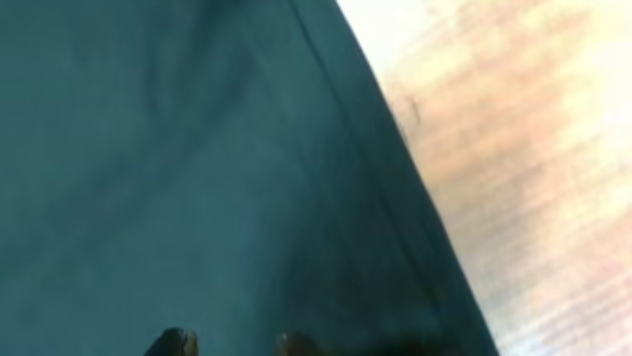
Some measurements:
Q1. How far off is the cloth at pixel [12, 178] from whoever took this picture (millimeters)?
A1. Approximately 202mm.

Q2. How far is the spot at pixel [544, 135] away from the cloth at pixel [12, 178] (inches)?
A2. 6.9in

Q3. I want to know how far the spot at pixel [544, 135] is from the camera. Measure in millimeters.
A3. About 198mm.

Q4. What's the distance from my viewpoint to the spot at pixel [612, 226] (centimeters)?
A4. 20.1cm from the camera.

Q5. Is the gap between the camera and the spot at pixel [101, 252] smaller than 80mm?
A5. No

